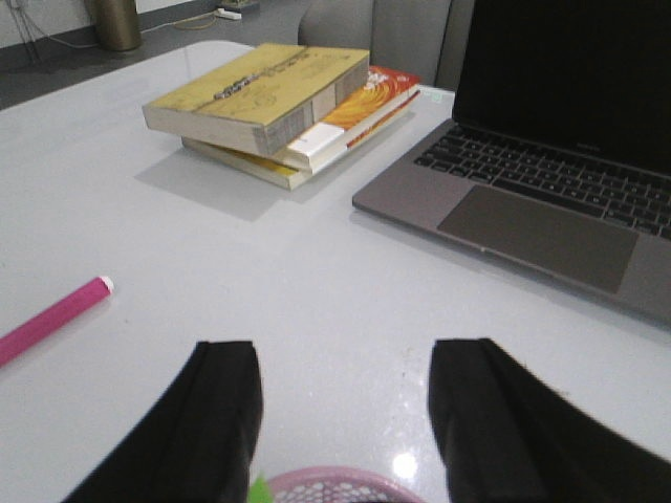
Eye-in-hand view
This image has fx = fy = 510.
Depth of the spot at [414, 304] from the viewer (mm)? 367mm
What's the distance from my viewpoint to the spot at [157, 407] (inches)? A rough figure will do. 3in
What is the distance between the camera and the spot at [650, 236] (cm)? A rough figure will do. 41cm
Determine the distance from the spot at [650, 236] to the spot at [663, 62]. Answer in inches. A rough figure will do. 7in
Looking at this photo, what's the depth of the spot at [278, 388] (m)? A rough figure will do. 0.31m
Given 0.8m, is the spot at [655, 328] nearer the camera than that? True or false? True
